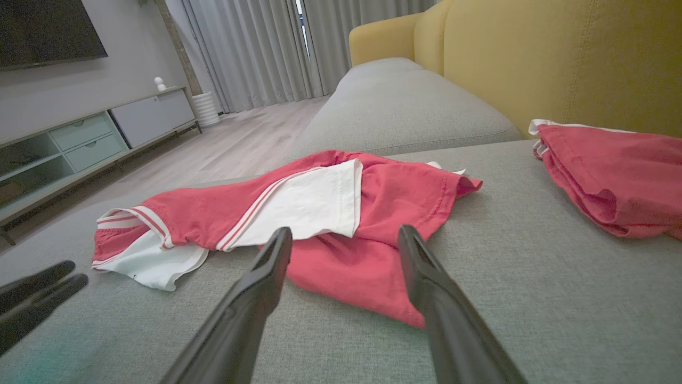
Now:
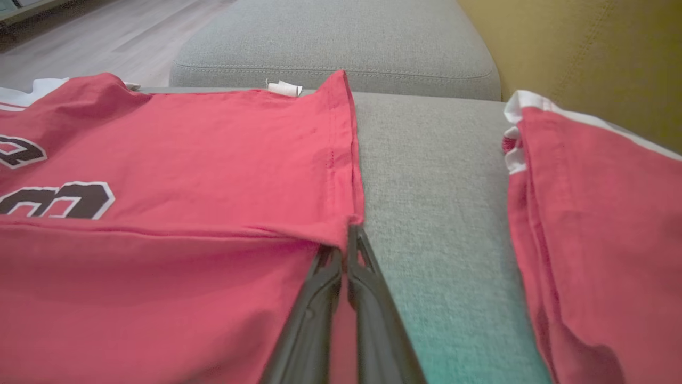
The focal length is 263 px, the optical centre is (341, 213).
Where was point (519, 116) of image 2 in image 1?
[537, 130]
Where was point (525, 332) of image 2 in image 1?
[575, 215]
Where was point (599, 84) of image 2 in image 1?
[592, 117]
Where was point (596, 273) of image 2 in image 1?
[595, 175]
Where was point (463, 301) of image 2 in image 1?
[538, 209]
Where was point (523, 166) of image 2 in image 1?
[546, 148]
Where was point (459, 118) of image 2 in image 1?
[502, 148]
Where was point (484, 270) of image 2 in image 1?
[545, 198]
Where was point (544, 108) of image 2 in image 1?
[548, 124]
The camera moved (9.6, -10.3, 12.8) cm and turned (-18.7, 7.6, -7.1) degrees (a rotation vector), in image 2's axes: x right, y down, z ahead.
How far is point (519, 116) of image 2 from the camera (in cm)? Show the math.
Match in image 1: (537, 130)
Lens distortion: small
Without the rotation = (537, 130) rotated by (18.7, -7.6, 7.1) degrees = (526, 61)
Disparity in y = 61 - 116 = -55 px
Pixels from centre = 61 - 213 = -152 px
Depth = (focal length * move down - pixels from centre * move ahead) / disparity = (263 * (-10.3) - (-152) * 12.8) / (-55) = (-2708.9 - (-1945.6)) / (-55) = -763.3 / (-55) = 13.9 cm
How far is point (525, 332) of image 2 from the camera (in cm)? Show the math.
Match in image 1: (575, 215)
Lens distortion: too large to triangulate
Depth by eye: about 11.2 cm
